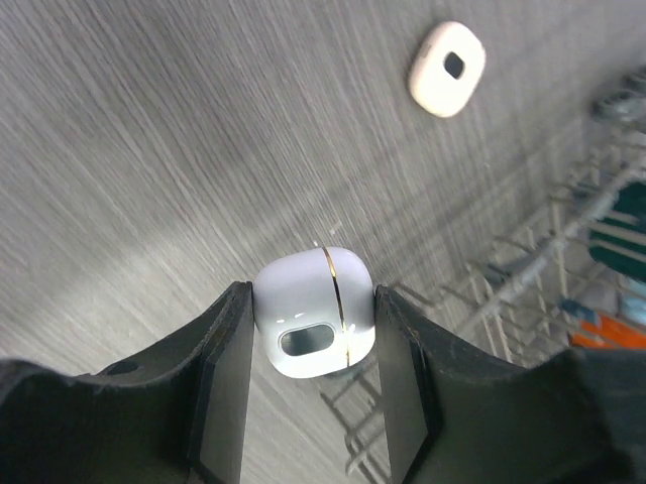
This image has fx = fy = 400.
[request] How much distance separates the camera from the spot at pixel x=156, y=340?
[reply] 23.8 cm
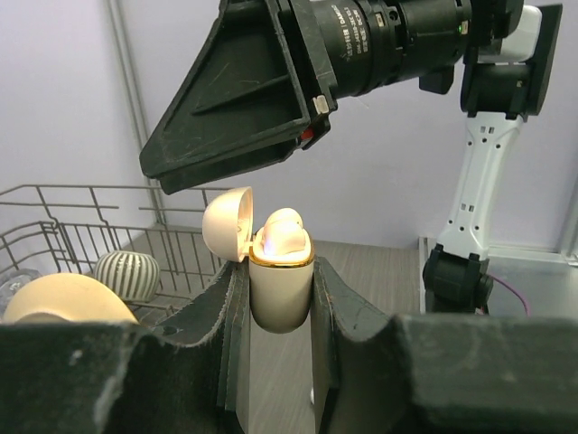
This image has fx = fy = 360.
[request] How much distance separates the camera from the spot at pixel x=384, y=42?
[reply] 19.3 cm
